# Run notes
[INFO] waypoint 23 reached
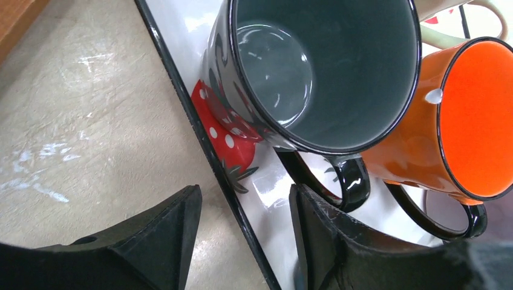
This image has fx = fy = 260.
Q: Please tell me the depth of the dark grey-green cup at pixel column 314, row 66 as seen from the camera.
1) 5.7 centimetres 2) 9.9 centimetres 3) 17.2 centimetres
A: 3
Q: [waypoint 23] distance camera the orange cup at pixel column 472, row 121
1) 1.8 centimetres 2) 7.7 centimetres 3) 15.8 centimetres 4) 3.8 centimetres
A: 3
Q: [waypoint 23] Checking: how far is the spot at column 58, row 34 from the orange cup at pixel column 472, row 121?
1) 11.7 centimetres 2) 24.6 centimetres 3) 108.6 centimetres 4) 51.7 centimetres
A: 2
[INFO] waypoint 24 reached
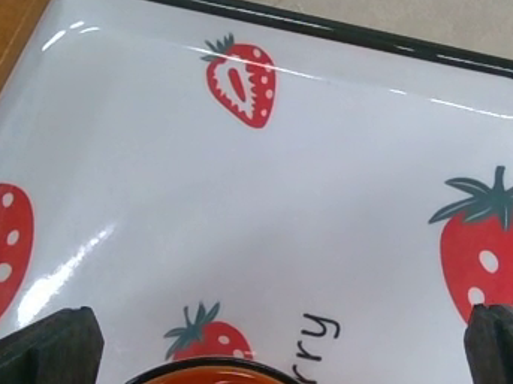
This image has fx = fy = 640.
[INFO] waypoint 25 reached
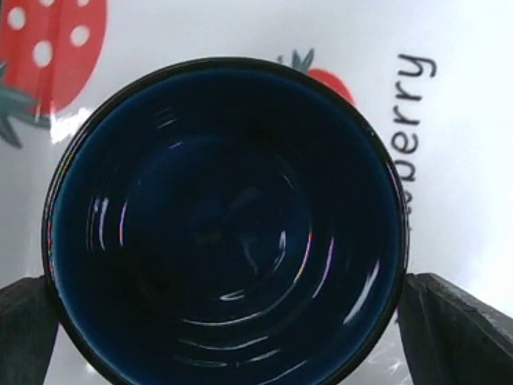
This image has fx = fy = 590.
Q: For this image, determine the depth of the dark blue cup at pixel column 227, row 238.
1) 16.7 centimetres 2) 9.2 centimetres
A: 1
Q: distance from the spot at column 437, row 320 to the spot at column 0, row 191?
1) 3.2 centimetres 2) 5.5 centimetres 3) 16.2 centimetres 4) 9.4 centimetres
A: 3
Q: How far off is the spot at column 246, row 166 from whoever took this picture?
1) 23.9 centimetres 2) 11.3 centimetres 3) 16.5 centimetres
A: 3
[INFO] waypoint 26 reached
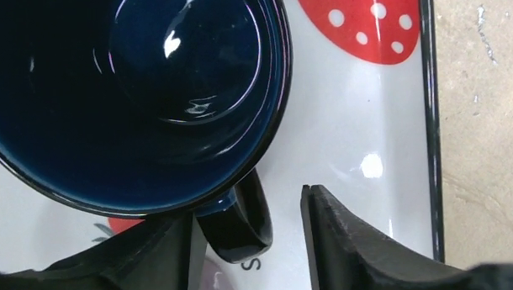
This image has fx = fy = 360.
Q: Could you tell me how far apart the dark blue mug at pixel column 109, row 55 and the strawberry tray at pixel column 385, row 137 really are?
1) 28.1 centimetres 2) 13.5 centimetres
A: 2
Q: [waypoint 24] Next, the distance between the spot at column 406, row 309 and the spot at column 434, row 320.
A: 1.3 centimetres.
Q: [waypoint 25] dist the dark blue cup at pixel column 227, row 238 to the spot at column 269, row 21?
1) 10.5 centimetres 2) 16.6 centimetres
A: 1
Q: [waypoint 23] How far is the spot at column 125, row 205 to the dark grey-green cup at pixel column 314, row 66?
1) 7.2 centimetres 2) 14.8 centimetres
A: 2
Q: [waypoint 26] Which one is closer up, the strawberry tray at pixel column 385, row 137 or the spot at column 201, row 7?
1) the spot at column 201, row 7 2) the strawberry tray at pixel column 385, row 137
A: 1
